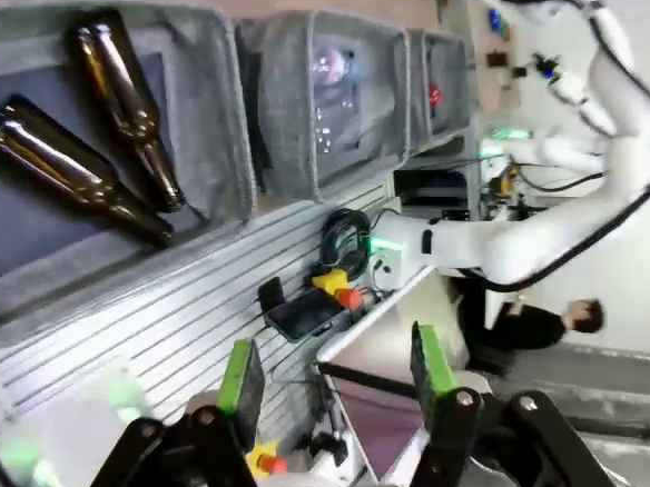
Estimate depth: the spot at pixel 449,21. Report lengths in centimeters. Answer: 157.1
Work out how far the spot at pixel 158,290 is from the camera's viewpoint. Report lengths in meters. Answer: 0.530
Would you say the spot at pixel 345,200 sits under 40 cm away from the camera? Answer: no
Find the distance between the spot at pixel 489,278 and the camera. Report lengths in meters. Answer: 0.815
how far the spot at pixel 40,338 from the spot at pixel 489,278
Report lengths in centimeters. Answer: 81.2
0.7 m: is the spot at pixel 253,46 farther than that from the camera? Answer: no
